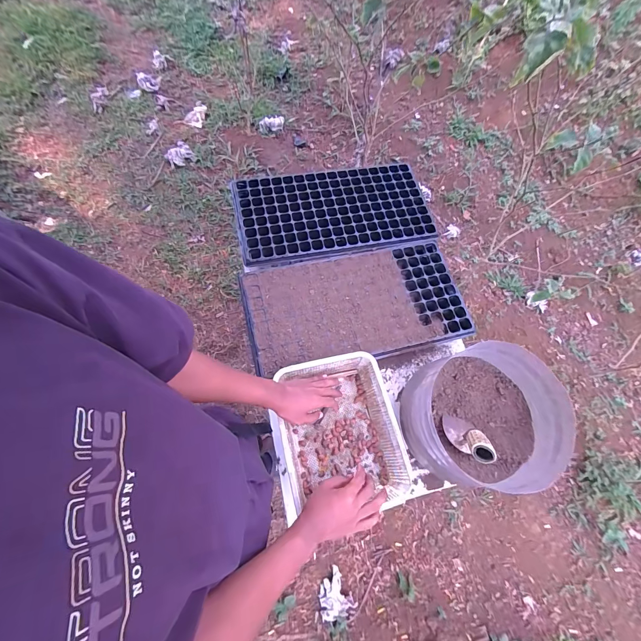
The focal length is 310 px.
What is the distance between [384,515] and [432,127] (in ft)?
7.88

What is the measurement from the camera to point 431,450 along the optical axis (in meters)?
0.59

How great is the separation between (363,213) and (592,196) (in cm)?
206.8

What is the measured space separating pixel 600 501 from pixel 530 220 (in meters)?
1.45

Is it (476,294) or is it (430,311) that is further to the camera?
(476,294)

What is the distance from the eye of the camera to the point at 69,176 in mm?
1836

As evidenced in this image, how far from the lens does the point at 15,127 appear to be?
1.94 m

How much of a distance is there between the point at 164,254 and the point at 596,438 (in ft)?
7.30

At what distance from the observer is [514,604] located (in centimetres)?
118.9

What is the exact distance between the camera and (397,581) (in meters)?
1.18

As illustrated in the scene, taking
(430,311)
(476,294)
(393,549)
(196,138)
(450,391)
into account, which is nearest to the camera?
(450,391)

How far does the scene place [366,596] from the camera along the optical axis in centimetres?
114.7

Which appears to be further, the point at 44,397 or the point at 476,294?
the point at 476,294

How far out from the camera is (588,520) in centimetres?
130.2

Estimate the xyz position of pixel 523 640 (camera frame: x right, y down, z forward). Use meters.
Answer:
(0.727, 1.143, 1.122)

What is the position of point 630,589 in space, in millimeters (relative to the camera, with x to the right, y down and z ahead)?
(1232, 1067, 1245)

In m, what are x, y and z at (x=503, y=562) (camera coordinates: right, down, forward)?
(0.730, 0.968, 1.254)

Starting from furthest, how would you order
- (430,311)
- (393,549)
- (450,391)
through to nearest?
(393,549) → (430,311) → (450,391)

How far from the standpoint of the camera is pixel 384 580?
3.868 ft

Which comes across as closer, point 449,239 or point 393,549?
point 393,549

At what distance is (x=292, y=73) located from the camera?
2.31 m

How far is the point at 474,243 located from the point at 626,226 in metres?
1.00

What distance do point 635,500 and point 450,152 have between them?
2.05 m
